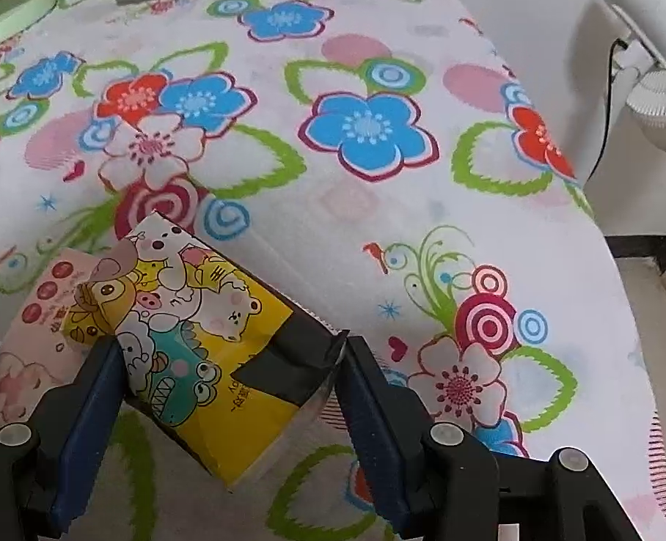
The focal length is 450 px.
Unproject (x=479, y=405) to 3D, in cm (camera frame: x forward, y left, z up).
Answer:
(16.3, -5.8, -5.1)

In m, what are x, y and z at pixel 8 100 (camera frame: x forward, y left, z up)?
(0.288, 0.268, 0.143)

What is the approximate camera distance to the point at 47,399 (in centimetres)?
7.8

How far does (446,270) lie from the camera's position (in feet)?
0.650

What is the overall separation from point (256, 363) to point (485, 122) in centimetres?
22.5

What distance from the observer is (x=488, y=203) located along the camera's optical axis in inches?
8.78

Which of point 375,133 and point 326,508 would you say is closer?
point 326,508

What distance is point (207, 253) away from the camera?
12.2 centimetres

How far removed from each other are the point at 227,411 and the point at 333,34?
32.0cm

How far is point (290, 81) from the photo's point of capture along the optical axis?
284 mm

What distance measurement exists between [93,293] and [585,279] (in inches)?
8.19

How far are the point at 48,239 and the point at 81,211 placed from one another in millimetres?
24

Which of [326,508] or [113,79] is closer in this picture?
[326,508]

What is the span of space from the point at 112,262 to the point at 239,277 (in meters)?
0.037

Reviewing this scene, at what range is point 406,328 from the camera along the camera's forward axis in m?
0.181

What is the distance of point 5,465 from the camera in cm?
5.8

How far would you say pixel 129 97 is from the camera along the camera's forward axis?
0.278 metres

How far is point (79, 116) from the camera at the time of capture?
0.876ft

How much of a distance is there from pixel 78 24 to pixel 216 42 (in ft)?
0.656

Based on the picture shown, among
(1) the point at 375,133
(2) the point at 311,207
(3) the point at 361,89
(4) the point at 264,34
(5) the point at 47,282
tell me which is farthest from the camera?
(4) the point at 264,34

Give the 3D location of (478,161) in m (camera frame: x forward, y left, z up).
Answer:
(0.241, -0.084, 0.058)

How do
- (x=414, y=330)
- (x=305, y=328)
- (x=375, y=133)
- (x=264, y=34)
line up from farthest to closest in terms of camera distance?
1. (x=264, y=34)
2. (x=375, y=133)
3. (x=414, y=330)
4. (x=305, y=328)

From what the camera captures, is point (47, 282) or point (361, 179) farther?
point (361, 179)
